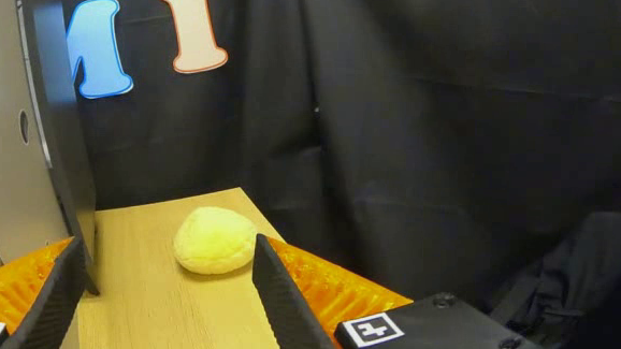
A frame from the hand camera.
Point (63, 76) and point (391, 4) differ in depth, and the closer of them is point (63, 76).
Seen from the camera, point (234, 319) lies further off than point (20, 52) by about 11.0 inches.
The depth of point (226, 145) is 38.8 inches.
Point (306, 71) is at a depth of 36.5 inches.
